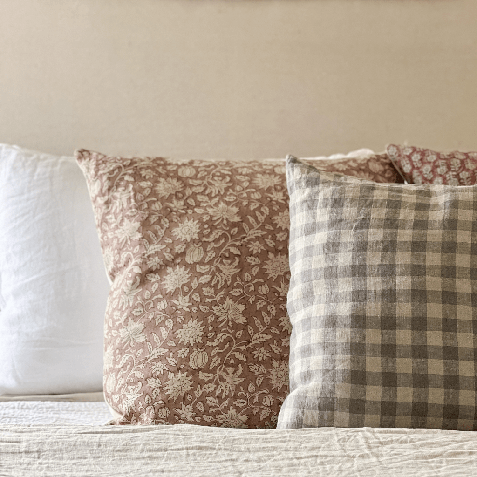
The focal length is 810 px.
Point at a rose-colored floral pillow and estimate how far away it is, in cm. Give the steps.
Pixel: (198, 286)
Edges: (193, 422), (200, 162)
Size in pixels = √((200 − 193)² + (422 − 162)²) = 260 px
Actual size ≈ 50.0 cm
Distance = focal length × actual size ÷ size in pixels = 810 × 50.0 ÷ 260 = 155.8 cm
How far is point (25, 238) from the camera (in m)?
1.768
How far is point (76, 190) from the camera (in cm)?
181.7
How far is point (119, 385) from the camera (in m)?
1.509
